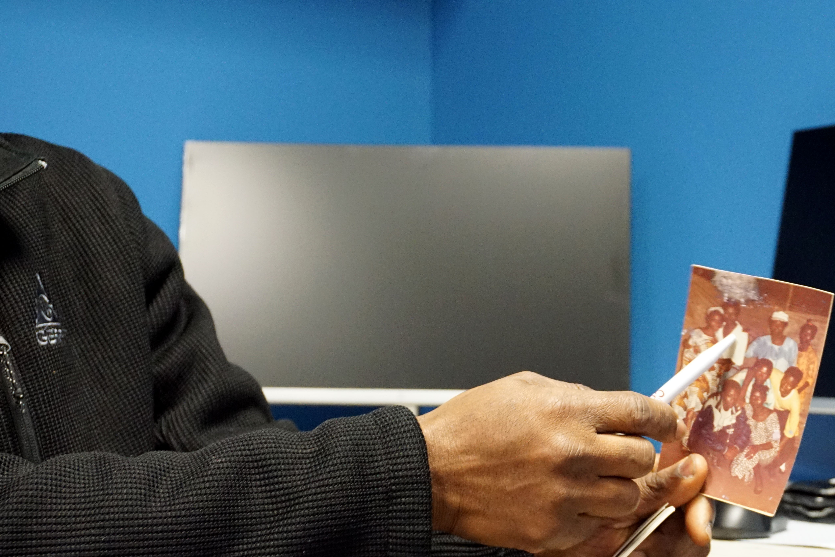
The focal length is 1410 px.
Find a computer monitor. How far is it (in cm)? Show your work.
Position in the image: (412, 261)
Endpoints: (180, 247), (626, 276)
Apparent size = √((626 − 180)² + (276 − 247)²) = 447 px
Physical size ≈ 48.6 cm
Distance = focal length × physical size ÷ apparent size = 1410 × 48.6 ÷ 447 = 153.3 cm
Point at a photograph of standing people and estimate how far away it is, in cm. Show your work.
Position in the image: (750, 383)
Endpoints: (740, 503), (759, 278)
Apparent size = √((759 − 740)² + (503 − 278)²) = 226 px
Physical size ≈ 15.1 cm
Distance = focal length × physical size ÷ apparent size = 1410 × 15.1 ÷ 226 = 94.2 cm
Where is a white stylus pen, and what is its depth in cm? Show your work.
Position in the image: (693, 370)
Endpoints: (655, 399), (734, 335)
Apparent size = √((734 − 655)² + (399 − 335)²) = 102 px
Physical size ≈ 6.6 cm
Distance = focal length × physical size ÷ apparent size = 1410 × 6.6 ÷ 102 = 91.2 cm
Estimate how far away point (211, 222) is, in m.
1.555
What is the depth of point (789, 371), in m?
0.935
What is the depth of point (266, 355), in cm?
152.3
